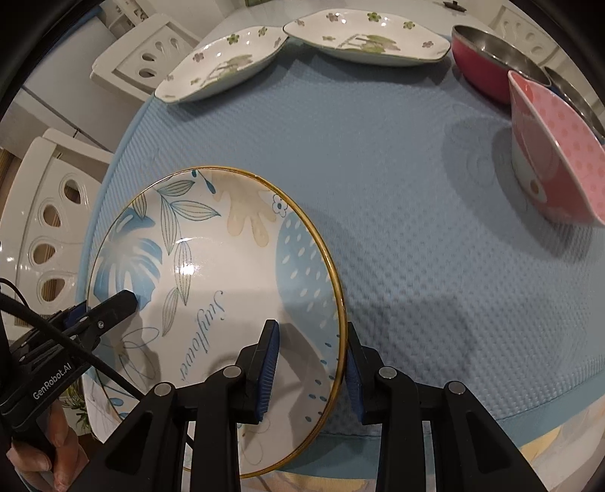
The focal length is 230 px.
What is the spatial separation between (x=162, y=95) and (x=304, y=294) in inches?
11.36

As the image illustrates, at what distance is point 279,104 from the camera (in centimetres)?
17.1

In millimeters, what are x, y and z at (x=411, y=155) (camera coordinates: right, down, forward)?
(76, -80, 139)

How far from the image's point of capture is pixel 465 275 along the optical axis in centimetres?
11.8

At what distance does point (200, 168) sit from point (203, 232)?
4.4 centimetres

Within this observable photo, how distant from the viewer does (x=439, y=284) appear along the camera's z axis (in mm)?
120

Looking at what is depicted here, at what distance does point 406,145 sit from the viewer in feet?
0.463

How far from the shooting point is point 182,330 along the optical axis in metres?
0.146

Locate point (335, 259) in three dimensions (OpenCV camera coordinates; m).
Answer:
(0.018, -0.006, 0.136)

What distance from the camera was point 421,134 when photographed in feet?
0.460

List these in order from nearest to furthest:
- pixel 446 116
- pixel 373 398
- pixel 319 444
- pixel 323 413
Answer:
1. pixel 373 398
2. pixel 323 413
3. pixel 319 444
4. pixel 446 116

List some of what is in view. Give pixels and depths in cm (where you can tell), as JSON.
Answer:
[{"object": "red steel-lined bowl", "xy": [492, 61]}, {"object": "blue mat", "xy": [397, 170], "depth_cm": 13.9}, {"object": "pink dotted bowl", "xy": [556, 151]}]

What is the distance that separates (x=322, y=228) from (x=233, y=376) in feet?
0.322

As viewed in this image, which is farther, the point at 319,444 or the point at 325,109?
the point at 325,109

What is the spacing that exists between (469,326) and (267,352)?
115mm

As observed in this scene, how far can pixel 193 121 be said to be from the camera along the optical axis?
0.193 meters

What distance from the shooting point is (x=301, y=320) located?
12.0 centimetres

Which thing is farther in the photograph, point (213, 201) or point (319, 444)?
point (213, 201)
